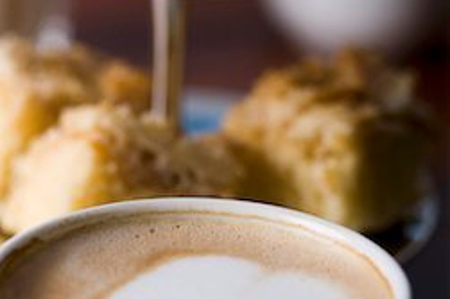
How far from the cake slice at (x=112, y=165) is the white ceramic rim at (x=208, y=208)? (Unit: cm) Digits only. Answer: 12.7
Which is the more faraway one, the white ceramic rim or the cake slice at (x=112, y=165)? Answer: cake slice
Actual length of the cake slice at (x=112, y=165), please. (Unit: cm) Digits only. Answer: 6.8
